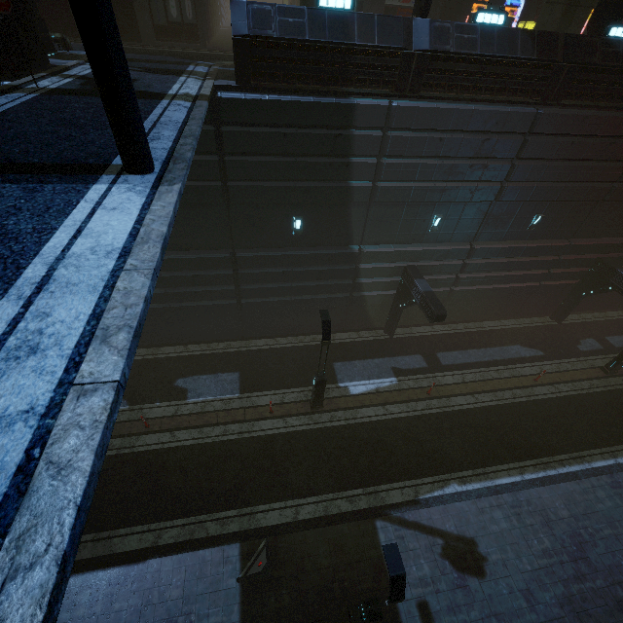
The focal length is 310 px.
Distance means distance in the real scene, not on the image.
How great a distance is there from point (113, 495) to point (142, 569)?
115 inches

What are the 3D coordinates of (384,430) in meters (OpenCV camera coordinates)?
(3.43, 5.63, 14.72)

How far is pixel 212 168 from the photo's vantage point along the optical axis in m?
11.4

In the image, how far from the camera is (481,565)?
11281 millimetres

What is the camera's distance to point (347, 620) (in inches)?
394

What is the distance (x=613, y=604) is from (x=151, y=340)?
21.9m

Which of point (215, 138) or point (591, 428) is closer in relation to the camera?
point (215, 138)

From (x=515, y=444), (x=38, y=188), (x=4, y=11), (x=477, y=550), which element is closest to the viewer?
(x=38, y=188)

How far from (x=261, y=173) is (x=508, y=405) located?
53.8ft

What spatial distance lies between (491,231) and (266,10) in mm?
13221

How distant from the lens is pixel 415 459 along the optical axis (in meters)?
13.8

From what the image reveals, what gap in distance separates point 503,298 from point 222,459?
18.5m

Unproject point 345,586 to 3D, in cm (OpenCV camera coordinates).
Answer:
(114, 935, 1059)

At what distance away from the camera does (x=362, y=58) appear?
10.3m

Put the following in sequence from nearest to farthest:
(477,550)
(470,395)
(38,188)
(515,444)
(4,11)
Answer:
(38,188) → (4,11) → (477,550) → (515,444) → (470,395)

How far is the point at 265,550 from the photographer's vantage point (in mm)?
10836

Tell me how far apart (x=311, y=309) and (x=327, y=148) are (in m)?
8.38

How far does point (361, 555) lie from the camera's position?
36.9 feet

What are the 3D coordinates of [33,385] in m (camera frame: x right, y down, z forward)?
(-1.81, 0.49, 2.03)

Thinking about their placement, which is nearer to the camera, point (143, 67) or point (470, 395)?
point (143, 67)

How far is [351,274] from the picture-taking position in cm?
1594

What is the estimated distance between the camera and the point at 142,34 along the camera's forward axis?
16.7 metres
